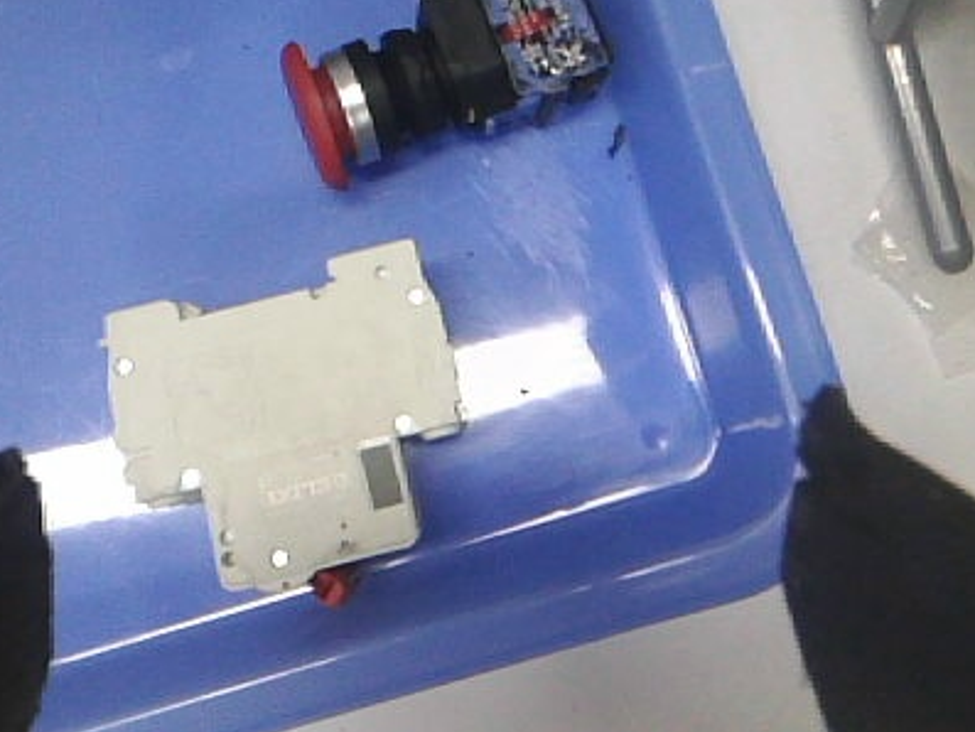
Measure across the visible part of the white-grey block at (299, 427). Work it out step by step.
True size ~ 7.7 cm
Opposite edges: (123, 472), (459, 387)
Size in the image = sqrt((459 - 123)**2 + (472 - 387)**2) = 347 px
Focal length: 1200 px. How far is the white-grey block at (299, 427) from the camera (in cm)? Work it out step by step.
Distance from the camera = focal length * true size / size in the image = 1200 * 7.7 / 347 = 26.6 cm
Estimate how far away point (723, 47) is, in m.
0.289
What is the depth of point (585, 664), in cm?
29.4
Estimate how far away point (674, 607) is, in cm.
27.0
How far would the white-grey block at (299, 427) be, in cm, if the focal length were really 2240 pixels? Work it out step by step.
Distance from the camera = focal length * true size / size in the image = 2240 * 7.7 / 347 = 49.7 cm
